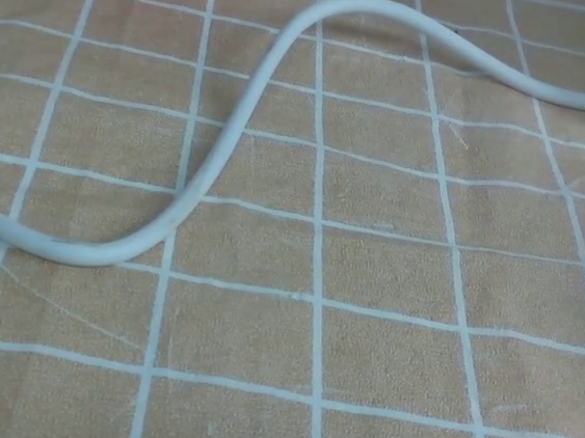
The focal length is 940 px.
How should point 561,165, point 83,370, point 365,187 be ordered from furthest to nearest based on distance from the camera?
point 561,165 > point 365,187 > point 83,370

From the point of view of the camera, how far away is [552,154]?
391mm

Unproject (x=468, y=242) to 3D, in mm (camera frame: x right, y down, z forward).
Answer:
(61, 8, 330)

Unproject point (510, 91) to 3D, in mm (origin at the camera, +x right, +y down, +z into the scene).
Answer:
(95, -55, 418)

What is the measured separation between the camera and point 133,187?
0.295 metres

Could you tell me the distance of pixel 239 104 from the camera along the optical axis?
338 millimetres

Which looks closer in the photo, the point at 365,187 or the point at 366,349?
the point at 366,349

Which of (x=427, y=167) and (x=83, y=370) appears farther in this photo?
(x=427, y=167)

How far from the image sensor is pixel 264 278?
28.4 centimetres

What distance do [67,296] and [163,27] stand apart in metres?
0.152

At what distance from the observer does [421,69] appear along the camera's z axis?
1.347 feet

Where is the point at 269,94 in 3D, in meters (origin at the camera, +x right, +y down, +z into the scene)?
(-0.009, -0.047, 0.359)

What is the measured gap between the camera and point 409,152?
0.361 m

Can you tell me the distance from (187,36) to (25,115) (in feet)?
0.294

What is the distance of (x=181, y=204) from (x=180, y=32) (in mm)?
106

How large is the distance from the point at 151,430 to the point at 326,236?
0.102 m

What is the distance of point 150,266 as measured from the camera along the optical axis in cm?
27.2

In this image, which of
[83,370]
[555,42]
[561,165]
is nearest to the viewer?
[83,370]

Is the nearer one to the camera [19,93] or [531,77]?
[19,93]

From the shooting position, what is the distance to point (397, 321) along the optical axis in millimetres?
289

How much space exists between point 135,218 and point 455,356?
10.6 centimetres

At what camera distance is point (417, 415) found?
262mm
